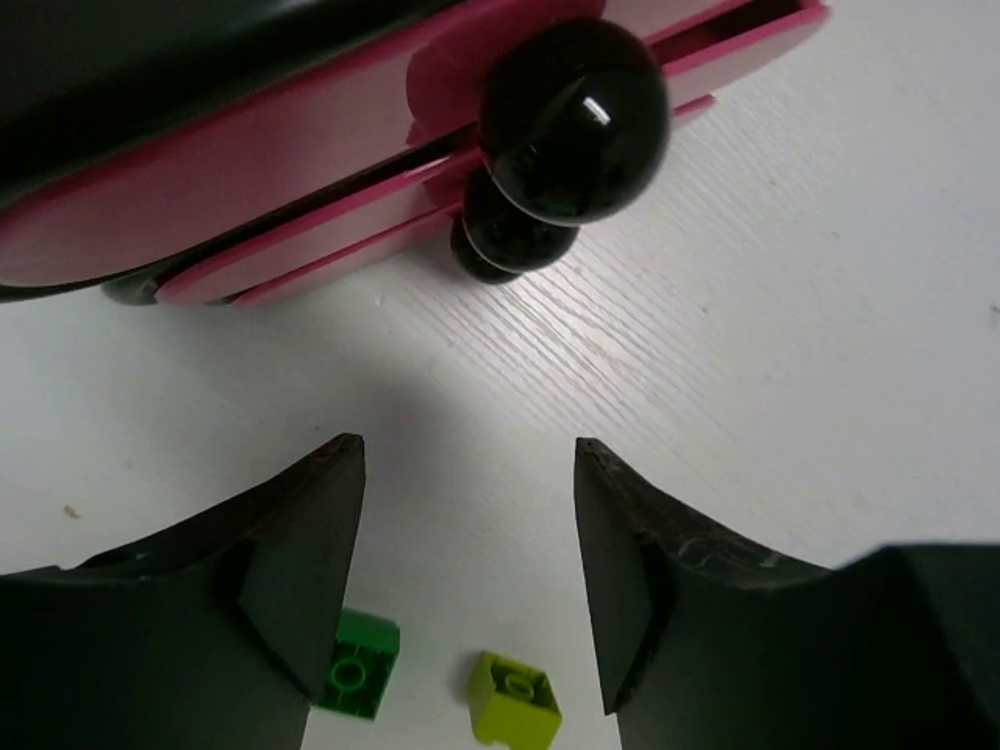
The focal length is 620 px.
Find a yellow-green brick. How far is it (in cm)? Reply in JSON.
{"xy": [511, 699], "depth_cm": 23.9}
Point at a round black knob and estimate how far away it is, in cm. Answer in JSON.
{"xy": [574, 117], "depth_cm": 8.7}
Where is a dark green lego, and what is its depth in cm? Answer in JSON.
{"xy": [366, 649], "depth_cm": 24.1}
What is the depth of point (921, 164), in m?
0.27
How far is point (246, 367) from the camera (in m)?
0.24
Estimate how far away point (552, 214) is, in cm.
9.9
